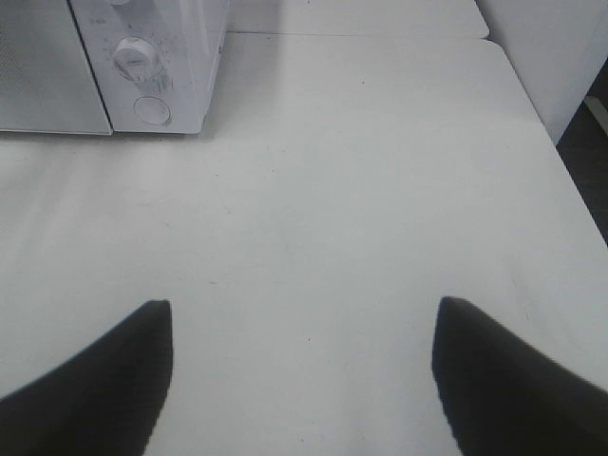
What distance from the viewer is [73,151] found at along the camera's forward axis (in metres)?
0.513

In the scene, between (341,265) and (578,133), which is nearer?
(341,265)

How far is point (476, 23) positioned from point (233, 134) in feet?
1.422

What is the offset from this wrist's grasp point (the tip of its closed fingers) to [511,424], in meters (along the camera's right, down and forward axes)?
(0.036, 0.006, -0.036)

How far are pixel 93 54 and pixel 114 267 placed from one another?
0.647 ft

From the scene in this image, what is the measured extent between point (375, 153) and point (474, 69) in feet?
0.742

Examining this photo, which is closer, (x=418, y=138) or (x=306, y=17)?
(x=418, y=138)

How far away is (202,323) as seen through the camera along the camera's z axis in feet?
1.265

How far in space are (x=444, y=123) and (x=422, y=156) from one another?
0.069 meters

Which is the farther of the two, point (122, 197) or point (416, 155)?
point (416, 155)

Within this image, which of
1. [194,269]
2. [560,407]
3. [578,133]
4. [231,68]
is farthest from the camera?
[578,133]

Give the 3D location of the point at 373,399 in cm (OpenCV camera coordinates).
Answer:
(5.1, 13.9, 35.0)

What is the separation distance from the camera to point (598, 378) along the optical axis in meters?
0.367

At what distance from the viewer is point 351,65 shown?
2.098ft

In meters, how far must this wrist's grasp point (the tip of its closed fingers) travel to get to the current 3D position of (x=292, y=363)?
0.261

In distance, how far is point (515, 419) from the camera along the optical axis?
83 millimetres

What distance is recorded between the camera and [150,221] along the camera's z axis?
1.486 feet

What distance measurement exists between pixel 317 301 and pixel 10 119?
0.373 metres

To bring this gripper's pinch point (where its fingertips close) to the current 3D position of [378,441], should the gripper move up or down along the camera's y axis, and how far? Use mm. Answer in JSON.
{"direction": "down", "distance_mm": 129}

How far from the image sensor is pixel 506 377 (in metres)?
0.086

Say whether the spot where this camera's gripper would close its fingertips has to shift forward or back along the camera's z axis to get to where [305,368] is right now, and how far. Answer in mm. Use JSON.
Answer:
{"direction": "forward", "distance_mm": 243}

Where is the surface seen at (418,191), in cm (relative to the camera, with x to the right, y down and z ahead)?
(11.8, -1.9, 49.0)

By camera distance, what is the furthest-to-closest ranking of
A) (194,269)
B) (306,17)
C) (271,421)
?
(306,17)
(194,269)
(271,421)

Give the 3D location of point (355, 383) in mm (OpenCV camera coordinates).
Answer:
(39, 130, 357)

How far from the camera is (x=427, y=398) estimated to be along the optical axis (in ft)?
1.153

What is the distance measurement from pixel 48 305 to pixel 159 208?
0.126 meters

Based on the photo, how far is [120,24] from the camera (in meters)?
0.419
